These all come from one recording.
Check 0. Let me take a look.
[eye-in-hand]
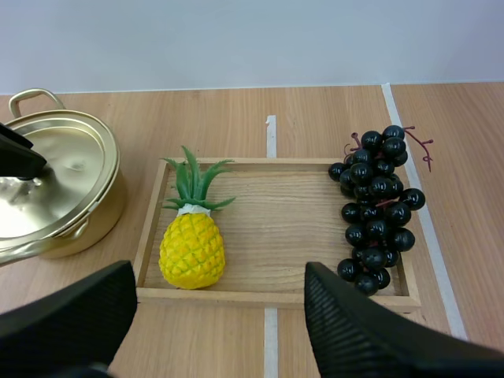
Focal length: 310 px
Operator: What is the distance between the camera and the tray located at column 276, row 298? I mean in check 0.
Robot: ~10.6in.
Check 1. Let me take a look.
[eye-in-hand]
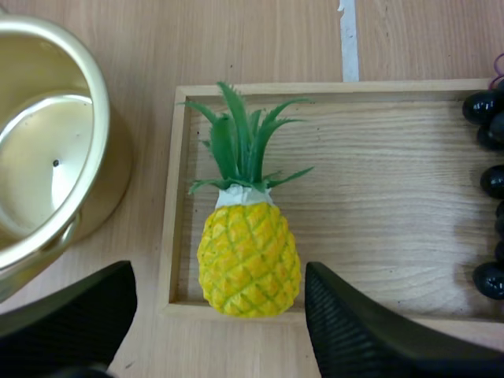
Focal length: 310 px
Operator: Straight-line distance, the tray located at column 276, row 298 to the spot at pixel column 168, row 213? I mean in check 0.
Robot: ~5.9in.
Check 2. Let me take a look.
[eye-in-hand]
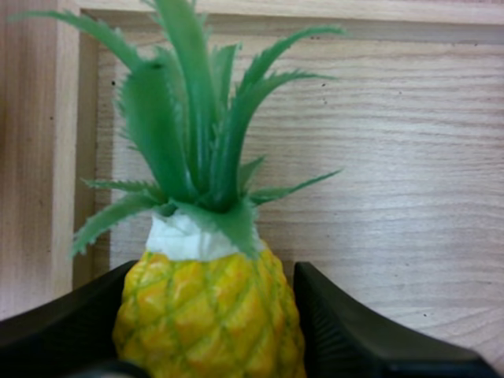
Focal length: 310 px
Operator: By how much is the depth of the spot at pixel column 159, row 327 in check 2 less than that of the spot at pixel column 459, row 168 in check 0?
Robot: 10.9in.
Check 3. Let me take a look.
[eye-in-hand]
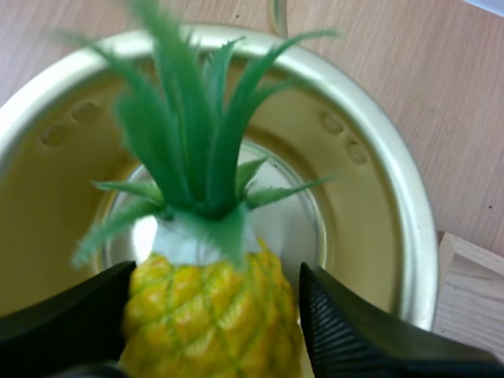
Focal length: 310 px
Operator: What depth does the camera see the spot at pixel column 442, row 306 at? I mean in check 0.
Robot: ~10.9in.
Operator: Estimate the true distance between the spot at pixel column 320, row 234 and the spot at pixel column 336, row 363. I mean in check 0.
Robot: ~9.3in.
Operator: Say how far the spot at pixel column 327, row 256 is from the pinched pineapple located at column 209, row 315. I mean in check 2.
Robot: ~2.7in.
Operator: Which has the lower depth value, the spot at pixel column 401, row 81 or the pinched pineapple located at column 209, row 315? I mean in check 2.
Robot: The pinched pineapple located at column 209, row 315.
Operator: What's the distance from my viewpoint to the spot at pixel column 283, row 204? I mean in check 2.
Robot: ~5.1in.
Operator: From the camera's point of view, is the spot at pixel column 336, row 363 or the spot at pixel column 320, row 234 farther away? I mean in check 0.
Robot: The spot at pixel column 320, row 234.
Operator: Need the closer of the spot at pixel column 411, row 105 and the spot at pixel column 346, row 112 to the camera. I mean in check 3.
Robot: The spot at pixel column 346, row 112.
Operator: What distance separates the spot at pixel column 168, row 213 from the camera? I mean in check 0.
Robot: ~13.3in.
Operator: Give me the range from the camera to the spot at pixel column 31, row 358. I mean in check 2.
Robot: ~2.5in.
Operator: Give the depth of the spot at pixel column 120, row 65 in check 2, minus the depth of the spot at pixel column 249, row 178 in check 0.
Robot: -8.9in.
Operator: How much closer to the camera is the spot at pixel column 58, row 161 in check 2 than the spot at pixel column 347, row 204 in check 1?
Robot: 3.7in.
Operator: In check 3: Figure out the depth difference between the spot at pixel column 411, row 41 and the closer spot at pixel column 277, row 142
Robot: ~1.0in.
